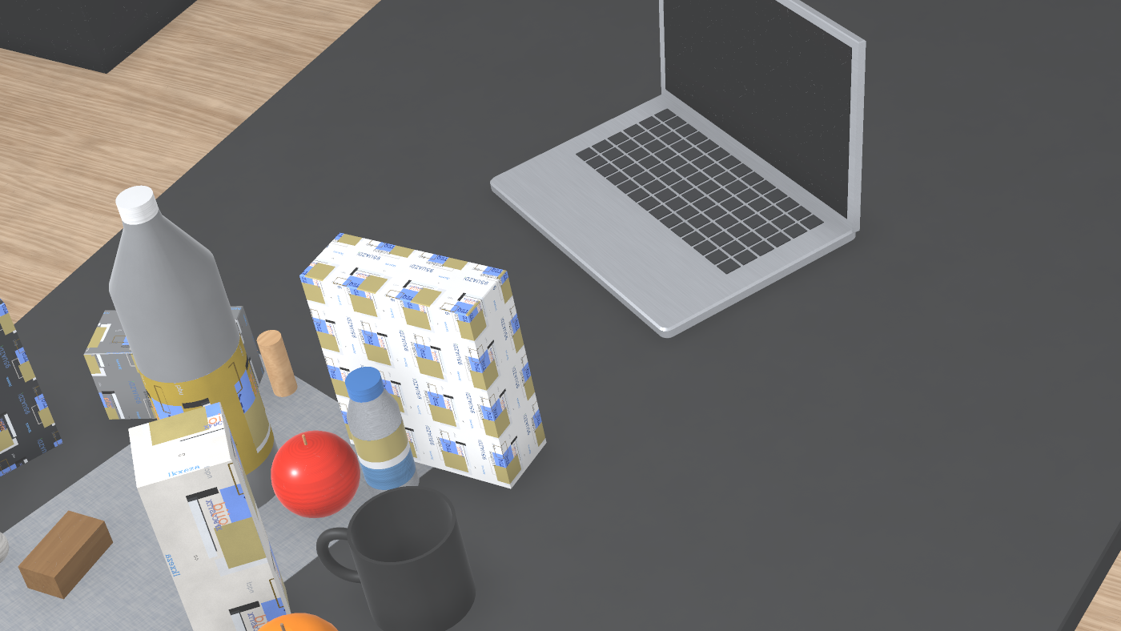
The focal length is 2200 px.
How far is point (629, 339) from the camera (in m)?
1.98
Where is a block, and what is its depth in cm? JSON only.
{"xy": [66, 554], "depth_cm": 184.6}
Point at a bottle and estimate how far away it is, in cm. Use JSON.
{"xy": [379, 433], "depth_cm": 181.9}
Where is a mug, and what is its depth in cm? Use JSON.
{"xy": [402, 536], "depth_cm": 178.5}
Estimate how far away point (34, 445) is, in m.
1.99
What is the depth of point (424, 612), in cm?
172.4
